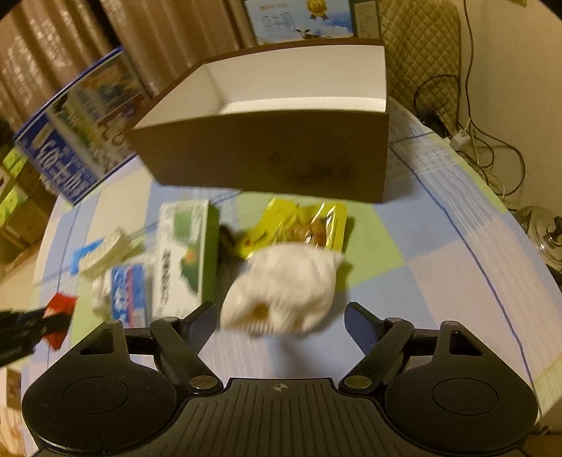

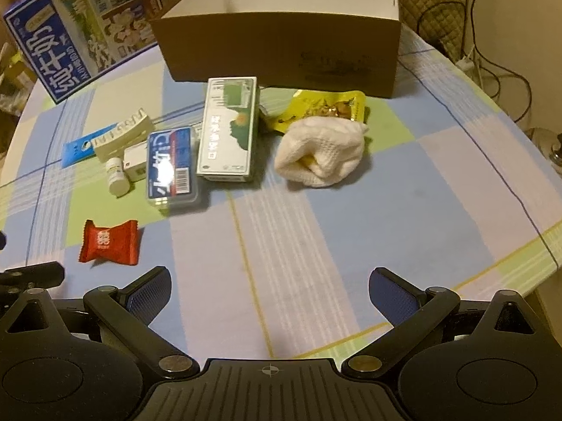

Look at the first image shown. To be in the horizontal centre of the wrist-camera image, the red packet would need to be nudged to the right.
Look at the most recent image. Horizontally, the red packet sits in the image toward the left.
